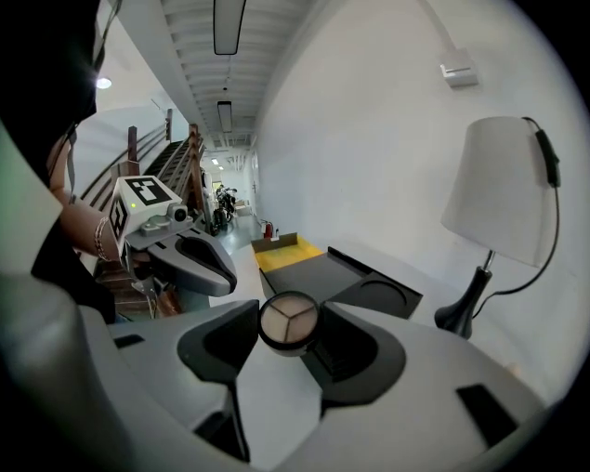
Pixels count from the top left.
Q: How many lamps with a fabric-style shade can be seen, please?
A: There is one such lamp.
Q: Nearer to camera: the round makeup compact at (289, 321), or the spot at (277, 162)?
A: The round makeup compact at (289, 321)
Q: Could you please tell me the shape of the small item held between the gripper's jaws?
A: Round, like a disc
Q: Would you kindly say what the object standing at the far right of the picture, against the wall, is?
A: It is a table lamp with a pale shade.
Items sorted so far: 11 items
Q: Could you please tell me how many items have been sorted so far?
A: 11 items
